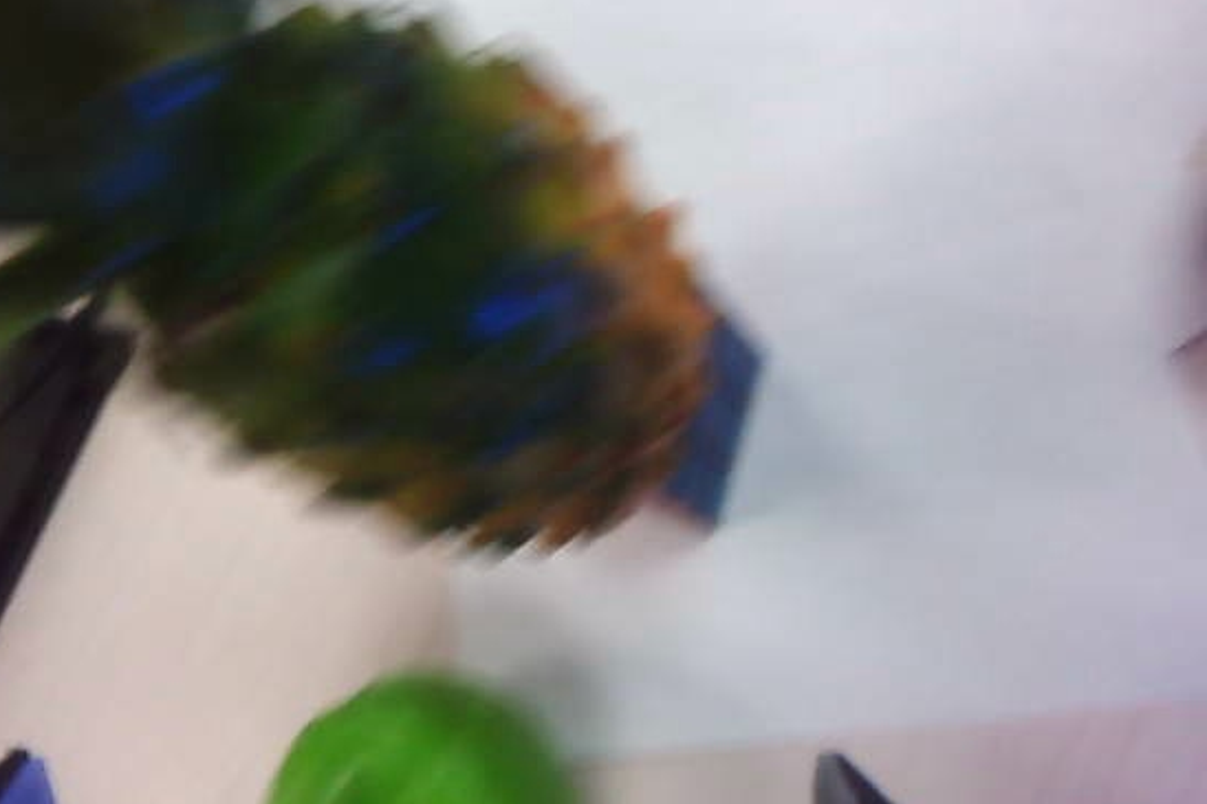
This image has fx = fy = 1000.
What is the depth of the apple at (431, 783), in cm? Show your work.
Physical span ~ 7.6 cm
Endpoints: (272, 783), (573, 783)
Apparent span = 573 - 272 = 301 px
Depth = focal length * physical span / apparent span = 1000 * 7.6 / 301 = 25.2 cm
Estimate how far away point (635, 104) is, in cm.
34.9
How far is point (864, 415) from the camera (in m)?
0.279
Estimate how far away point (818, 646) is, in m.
0.266
